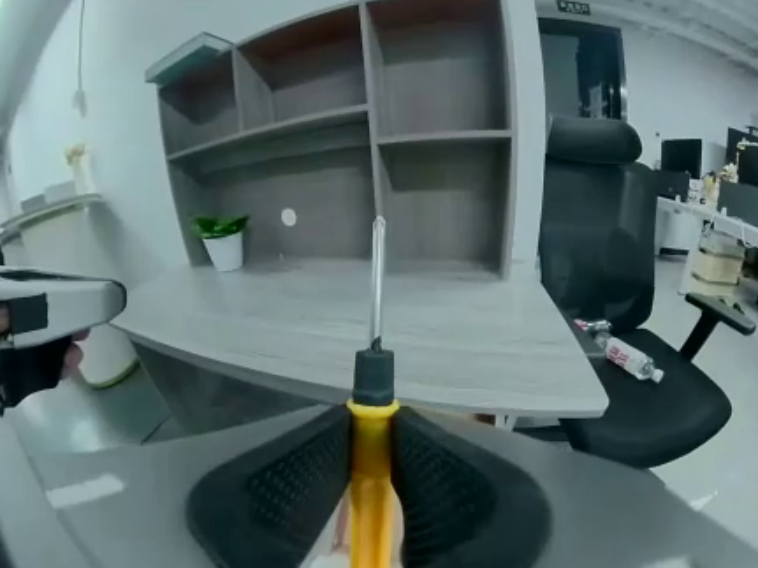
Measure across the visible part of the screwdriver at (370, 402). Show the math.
Actual size: about 2.1 cm
Edges: (347, 402), (398, 402)
Apparent size = 398 - 347 = 51 px
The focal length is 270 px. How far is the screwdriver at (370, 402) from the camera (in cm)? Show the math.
Depth = focal length * actual size / apparent size = 270 * 2.1 / 51 = 11.1 cm
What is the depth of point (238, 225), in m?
0.664
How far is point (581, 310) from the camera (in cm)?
78.0
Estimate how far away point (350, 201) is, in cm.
66.0
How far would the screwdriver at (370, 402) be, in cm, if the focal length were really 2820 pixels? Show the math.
Depth = focal length * actual size / apparent size = 2820 * 2.1 / 51 = 116.1 cm
